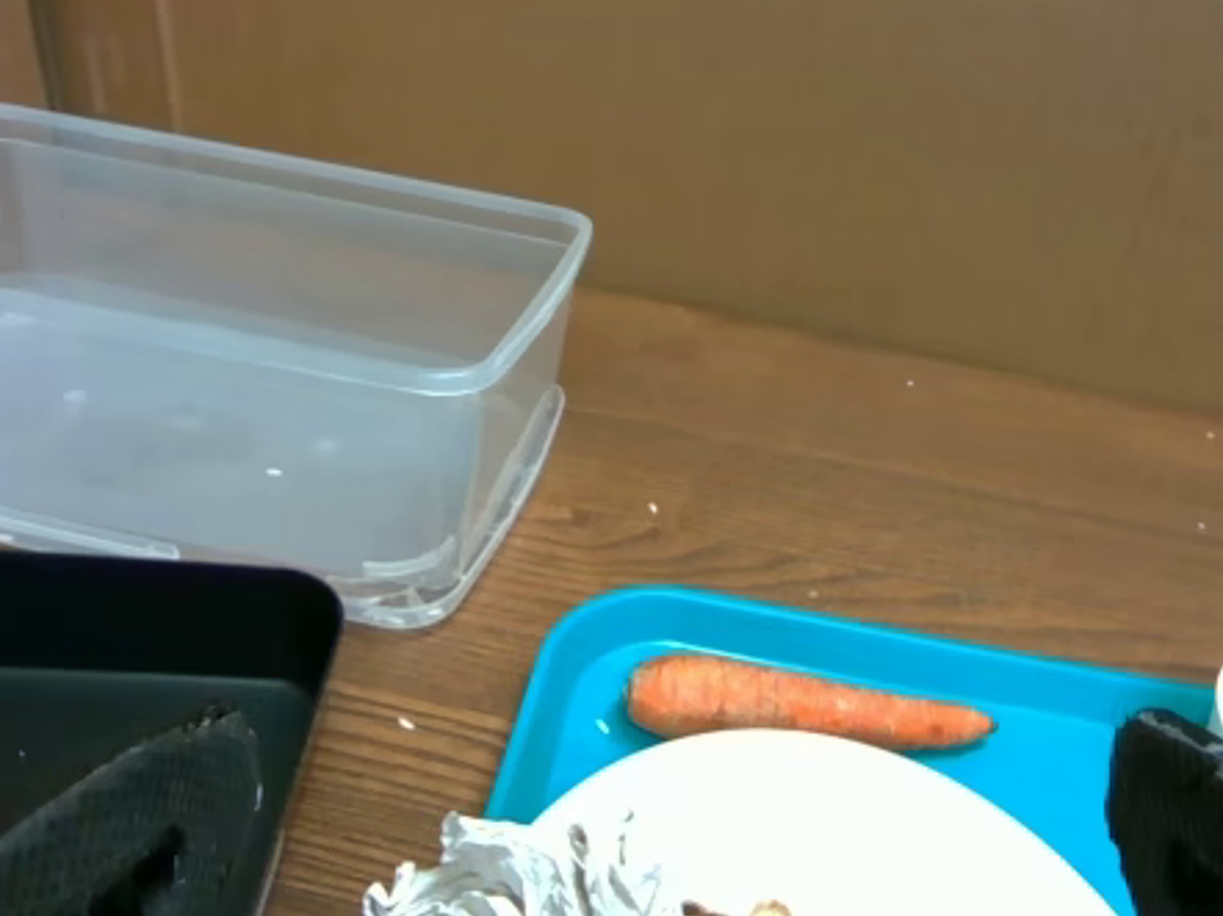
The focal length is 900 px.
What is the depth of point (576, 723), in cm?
29.8
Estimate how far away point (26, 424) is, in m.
0.304
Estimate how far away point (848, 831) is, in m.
0.270
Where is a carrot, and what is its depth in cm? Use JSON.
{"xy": [698, 695], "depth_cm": 28.5}
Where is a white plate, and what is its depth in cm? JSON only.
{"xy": [803, 820], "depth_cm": 27.0}
